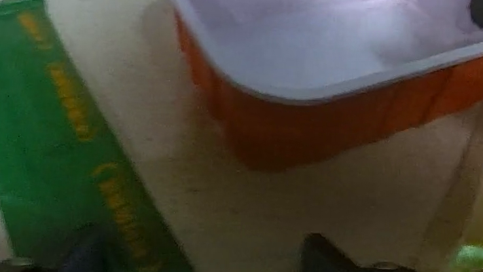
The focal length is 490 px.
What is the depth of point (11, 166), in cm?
18.6
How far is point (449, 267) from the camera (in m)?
0.157
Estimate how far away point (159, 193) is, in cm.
17.9
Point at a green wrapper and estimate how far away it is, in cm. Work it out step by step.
Pixel: (75, 151)
Opposite edges: (8, 240), (136, 169)
Apparent span = √((136 − 8)² + (240 − 169)²) = 146 px
Actual span ≈ 5.5 cm
Depth = focal length × actual span / apparent span = 490 × 5.5 / 146 = 18.5 cm
